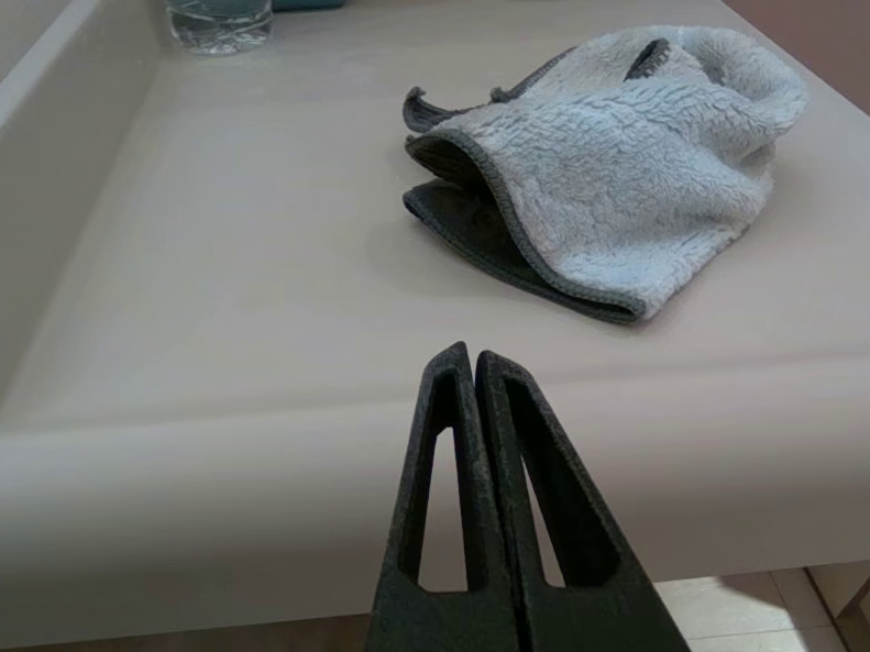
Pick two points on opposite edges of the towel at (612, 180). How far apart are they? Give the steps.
Physical span ~ 13.4 cm
Endpoints: (434, 230), (784, 132)
Span in pixels = sqrt((784 - 434)**2 + (230 - 132)**2) = 363 px
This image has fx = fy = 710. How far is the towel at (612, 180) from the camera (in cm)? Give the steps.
Depth = focal length * physical span / span in pixels = 710 * 13.4 / 363 = 26.2 cm
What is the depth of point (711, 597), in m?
1.013
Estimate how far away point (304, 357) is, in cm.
24.1
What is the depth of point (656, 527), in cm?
21.9
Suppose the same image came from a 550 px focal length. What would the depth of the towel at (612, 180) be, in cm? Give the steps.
Depth = focal length * physical span / span in pixels = 550 * 13.4 / 363 = 20.3 cm
